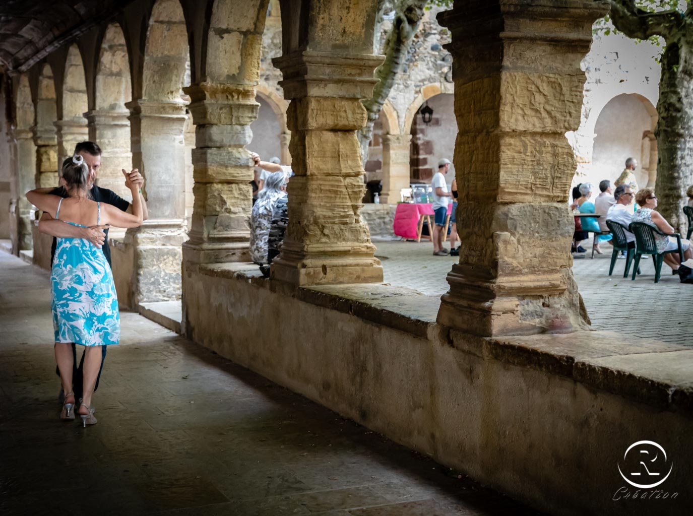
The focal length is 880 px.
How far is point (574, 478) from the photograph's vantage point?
10.5ft

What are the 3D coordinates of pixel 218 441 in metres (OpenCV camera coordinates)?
(-0.66, 0.95, 4.55)

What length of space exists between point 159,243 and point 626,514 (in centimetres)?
674

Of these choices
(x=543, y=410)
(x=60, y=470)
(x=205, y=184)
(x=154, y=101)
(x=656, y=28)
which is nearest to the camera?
(x=543, y=410)

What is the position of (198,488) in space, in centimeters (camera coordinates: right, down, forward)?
(-64, 100, 380)

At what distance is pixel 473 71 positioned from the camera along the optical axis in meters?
3.85

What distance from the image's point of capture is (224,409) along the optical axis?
5.21 meters

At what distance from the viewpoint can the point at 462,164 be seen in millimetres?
3973

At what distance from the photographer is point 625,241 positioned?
31.9 feet

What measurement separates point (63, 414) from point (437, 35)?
1471cm

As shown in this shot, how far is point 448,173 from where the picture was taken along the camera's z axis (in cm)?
2169

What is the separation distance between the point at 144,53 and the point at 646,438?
270 inches

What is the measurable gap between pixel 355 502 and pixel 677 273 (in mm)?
6987

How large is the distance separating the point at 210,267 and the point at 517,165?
384cm

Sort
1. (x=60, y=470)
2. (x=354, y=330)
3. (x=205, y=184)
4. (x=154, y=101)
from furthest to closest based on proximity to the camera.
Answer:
(x=154, y=101), (x=205, y=184), (x=354, y=330), (x=60, y=470)

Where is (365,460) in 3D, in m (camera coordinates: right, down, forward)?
(0.09, 0.97, 4.21)

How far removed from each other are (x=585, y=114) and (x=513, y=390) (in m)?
16.2

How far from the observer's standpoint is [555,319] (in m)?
3.83

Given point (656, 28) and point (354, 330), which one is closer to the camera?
point (354, 330)

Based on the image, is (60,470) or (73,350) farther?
(73,350)

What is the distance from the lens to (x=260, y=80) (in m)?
17.2

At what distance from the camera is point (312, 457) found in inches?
168

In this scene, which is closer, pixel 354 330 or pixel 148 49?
pixel 354 330
